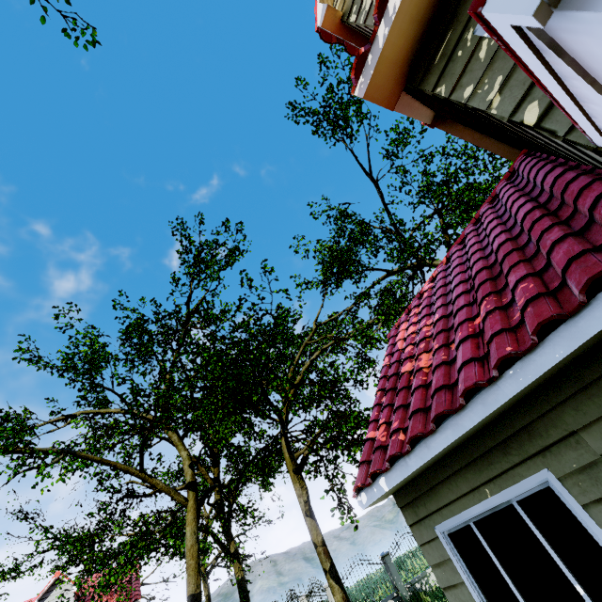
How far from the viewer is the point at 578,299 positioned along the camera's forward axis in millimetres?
2486

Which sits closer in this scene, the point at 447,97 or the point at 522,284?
the point at 447,97

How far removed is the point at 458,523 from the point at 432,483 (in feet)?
1.64

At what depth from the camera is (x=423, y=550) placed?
4.43 m

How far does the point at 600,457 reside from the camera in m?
2.77

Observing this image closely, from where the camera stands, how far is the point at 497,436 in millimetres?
3525

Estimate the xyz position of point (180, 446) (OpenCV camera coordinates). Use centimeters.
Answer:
(-581, 698, 1446)

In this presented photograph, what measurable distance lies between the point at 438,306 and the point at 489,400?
2722 mm

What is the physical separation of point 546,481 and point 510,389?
1.12m

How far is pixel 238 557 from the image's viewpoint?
714 inches

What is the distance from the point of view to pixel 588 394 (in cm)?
283

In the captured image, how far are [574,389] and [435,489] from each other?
2.36 metres

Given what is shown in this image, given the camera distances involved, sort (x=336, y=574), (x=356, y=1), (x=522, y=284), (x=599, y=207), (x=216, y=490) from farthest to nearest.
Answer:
(x=216, y=490) → (x=336, y=574) → (x=356, y=1) → (x=522, y=284) → (x=599, y=207)

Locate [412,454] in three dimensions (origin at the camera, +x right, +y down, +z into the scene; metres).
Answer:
(1.48, 2.04, 4.00)

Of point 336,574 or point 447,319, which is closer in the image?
point 447,319

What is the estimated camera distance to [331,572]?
1170 cm

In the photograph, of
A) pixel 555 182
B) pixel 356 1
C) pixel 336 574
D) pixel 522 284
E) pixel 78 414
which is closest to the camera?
pixel 522 284

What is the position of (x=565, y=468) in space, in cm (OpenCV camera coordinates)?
(262, 166, 297)

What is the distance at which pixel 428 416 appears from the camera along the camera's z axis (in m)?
3.98

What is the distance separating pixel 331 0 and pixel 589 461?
6827 millimetres

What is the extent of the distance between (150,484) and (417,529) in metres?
12.4

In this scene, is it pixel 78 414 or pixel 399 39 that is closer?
pixel 399 39

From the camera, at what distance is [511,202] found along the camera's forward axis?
15.9 feet
